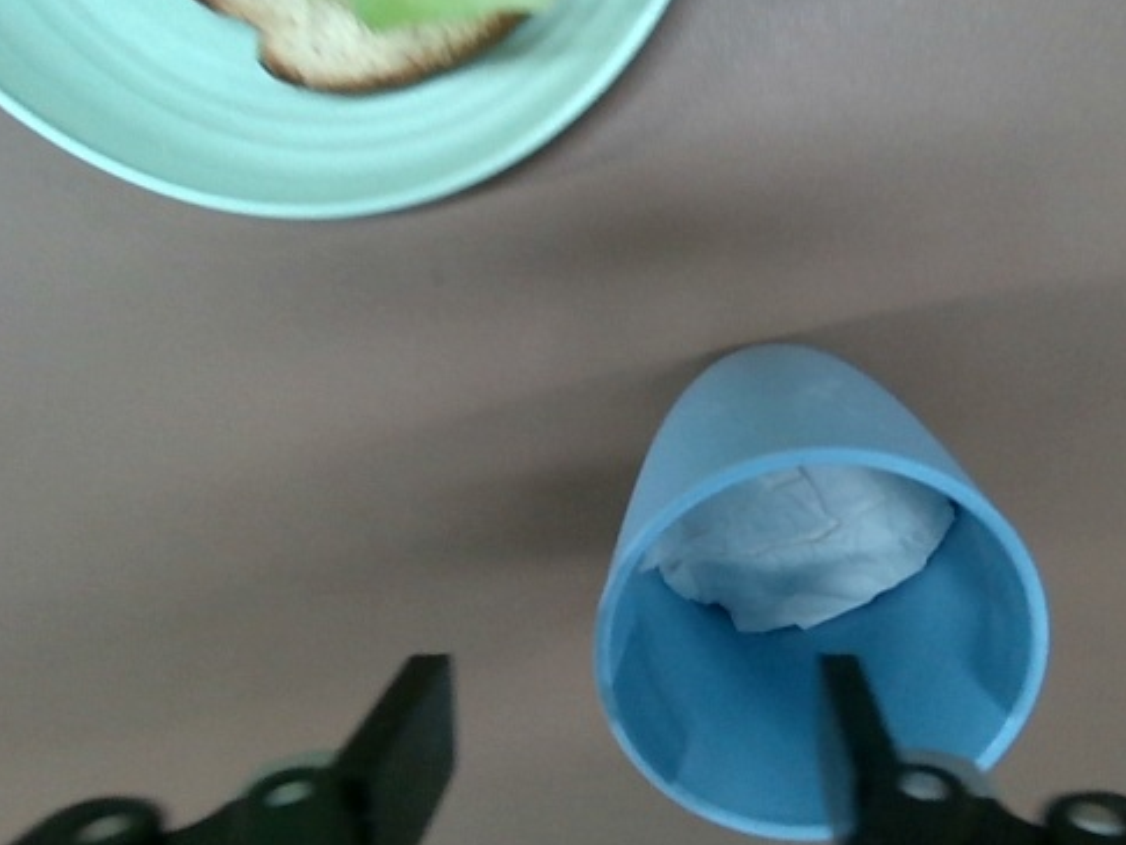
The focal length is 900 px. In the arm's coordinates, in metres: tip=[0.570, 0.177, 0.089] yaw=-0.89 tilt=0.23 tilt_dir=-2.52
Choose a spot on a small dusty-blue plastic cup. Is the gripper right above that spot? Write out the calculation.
Small dusty-blue plastic cup: at (711, 704)
Going straight down, the gripper lands at: (633, 693)
Gap right in the image ≈ 0.014 m
Gap up in the image ≈ -0.022 m
Image right, in the arm's axes = (cos(yaw), sin(yaw)) = (cos(-0.89), sin(-0.89)) = (0.629, -0.777)
Image up, in the arm's axes = (-sin(yaw), cos(yaw)) = (0.777, 0.629)
Move = gap right * image right + gap up * image up = 0.014 * (0.629, -0.777) + (-0.022) * (0.777, 0.629) = (-0.008, -0.025) m
Target = tip + move = (0.570, 0.177) + (-0.008, -0.025) = (0.562, 0.152) m
Length of the move = sqrt((-0.008)^2 + (-0.025)^2) = 0.026 m
Lined up (within 0.02 m)? 0.026 >= 0.02, so no
